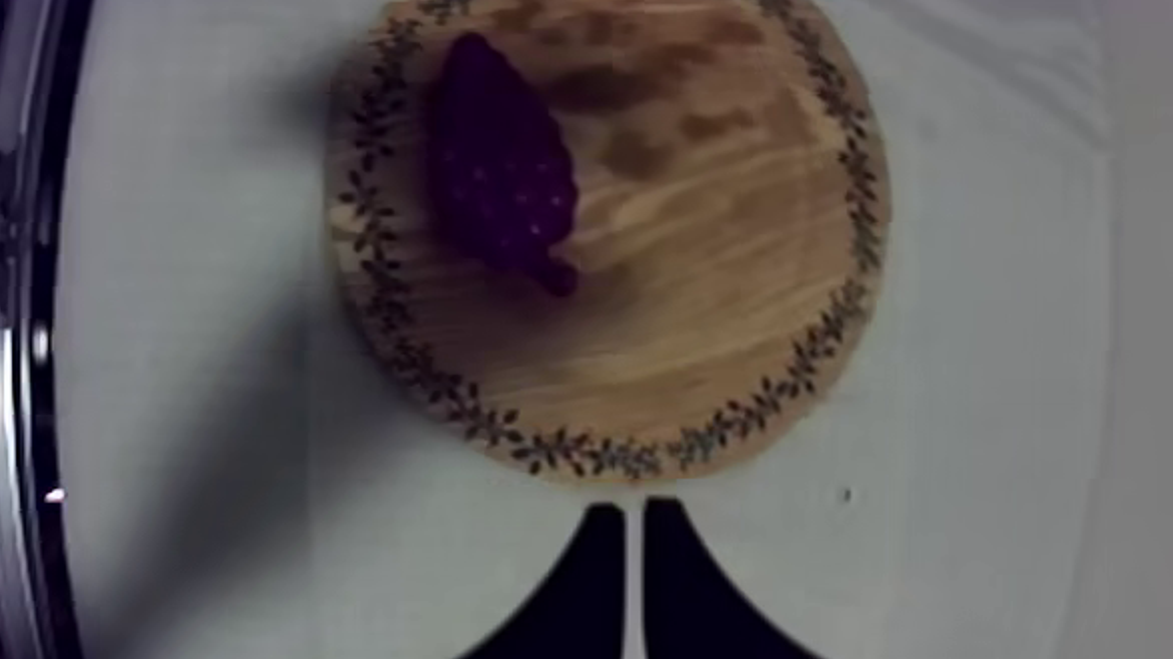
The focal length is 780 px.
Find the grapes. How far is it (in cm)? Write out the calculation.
Position in the image: (497, 155)
Endpoints: (425, 164), (571, 164)
Apparent size = 571 - 425 = 146 px
Physical size ≈ 6.5 cm
Distance = focal length * physical size / apparent size = 780 * 6.5 / 146 = 34.7 cm
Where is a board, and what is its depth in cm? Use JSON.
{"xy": [733, 227], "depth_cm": 40.5}
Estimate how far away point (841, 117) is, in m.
0.416
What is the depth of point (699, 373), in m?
0.400
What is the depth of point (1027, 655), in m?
0.526
